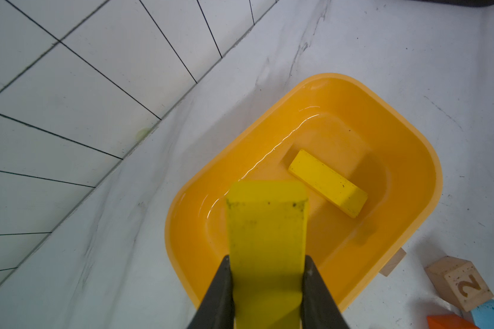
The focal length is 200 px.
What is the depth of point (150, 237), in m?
0.24
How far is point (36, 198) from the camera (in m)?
0.24
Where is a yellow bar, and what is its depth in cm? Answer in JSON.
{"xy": [267, 207], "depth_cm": 7.0}
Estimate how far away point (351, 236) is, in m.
0.22
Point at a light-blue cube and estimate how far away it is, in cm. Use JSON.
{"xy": [489, 312], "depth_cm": 18.5}
